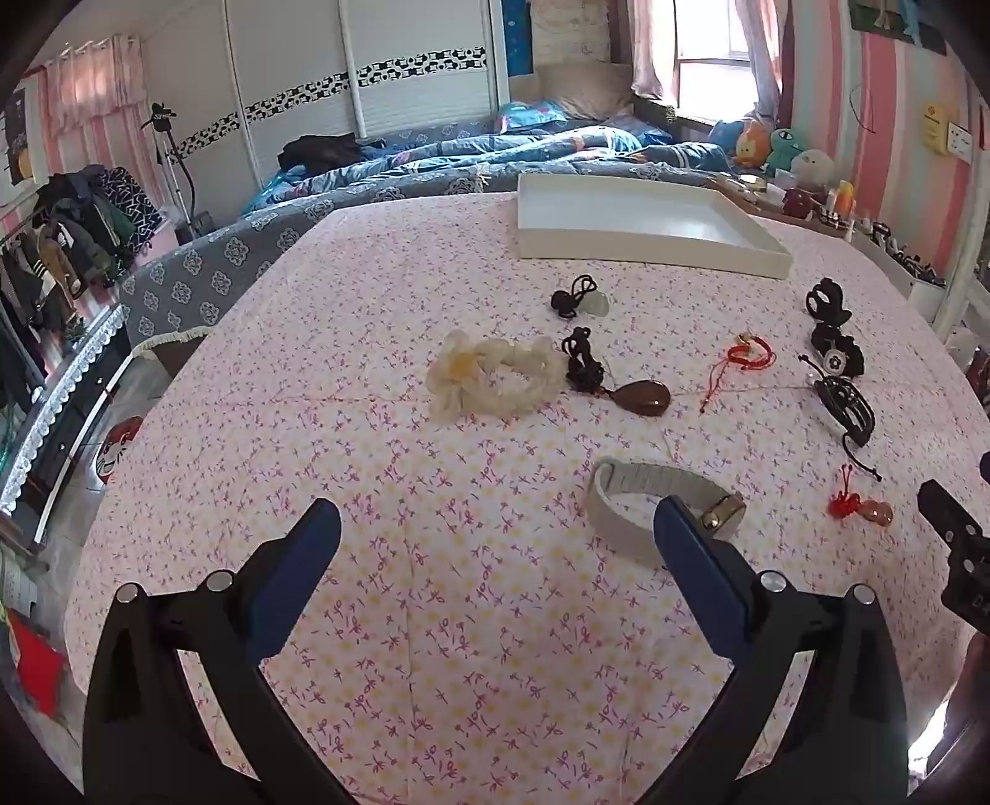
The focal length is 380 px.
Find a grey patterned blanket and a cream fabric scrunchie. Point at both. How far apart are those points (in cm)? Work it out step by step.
Grey patterned blanket: pixel (184, 291), depth ≈ 84.6 cm
Cream fabric scrunchie: pixel (458, 384), depth ≈ 23.1 cm
Gap in the image plane ≈ 97.2 cm
Depth gap = 84.6 − 23.1 = 61.5 cm
Straight-line distance = √(gap in the image plane² + depth gap²) = √(97.2² + 61.5²) = 115.0 cm
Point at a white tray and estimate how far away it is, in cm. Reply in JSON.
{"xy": [568, 216], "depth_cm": 45.3}
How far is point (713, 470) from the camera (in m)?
0.193
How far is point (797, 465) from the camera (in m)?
0.187
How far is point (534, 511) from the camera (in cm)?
18.9
